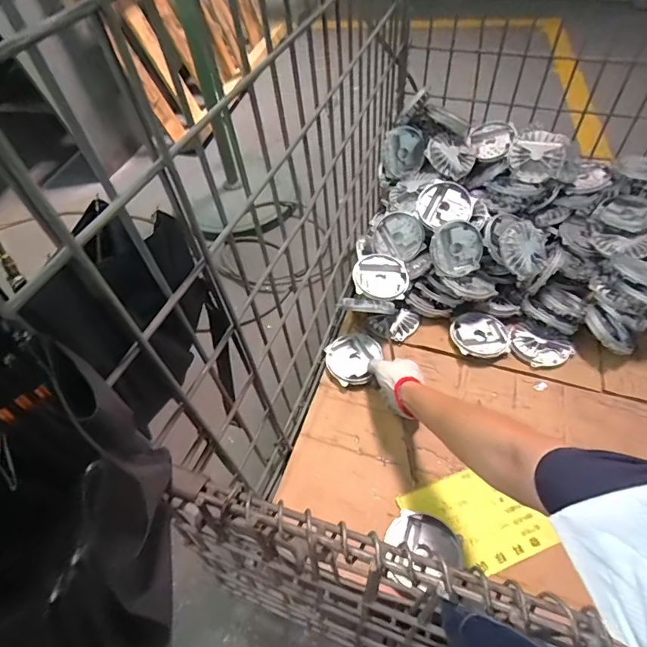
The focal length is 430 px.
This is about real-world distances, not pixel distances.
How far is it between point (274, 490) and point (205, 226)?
3.032 feet

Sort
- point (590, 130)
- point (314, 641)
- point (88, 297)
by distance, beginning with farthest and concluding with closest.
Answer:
point (590, 130)
point (314, 641)
point (88, 297)

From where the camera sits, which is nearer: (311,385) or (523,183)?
(311,385)

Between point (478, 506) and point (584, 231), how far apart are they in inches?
24.26

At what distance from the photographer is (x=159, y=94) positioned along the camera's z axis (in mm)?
1588

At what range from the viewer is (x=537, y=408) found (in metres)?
0.752

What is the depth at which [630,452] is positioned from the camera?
27.75 inches

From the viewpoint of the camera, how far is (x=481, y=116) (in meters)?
0.996

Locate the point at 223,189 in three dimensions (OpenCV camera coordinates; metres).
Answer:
(-0.322, -0.432, 1.374)

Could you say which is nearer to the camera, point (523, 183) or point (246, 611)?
point (246, 611)

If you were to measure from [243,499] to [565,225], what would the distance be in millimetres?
882

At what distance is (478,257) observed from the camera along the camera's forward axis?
0.839 meters

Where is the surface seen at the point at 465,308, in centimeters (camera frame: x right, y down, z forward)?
(28.5, -2.9, 85.5)

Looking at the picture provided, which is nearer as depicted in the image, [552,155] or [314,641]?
[314,641]

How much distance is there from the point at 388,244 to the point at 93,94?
49.13 inches

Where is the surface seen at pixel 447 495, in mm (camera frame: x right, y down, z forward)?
(194, 268, 666)

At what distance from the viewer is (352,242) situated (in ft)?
2.905

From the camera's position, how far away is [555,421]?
737 mm

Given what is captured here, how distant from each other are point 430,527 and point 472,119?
89.1 centimetres

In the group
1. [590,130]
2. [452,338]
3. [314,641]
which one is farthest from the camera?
[590,130]

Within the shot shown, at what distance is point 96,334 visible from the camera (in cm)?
30.8

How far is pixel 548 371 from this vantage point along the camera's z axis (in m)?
0.781

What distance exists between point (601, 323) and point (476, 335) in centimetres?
22.2
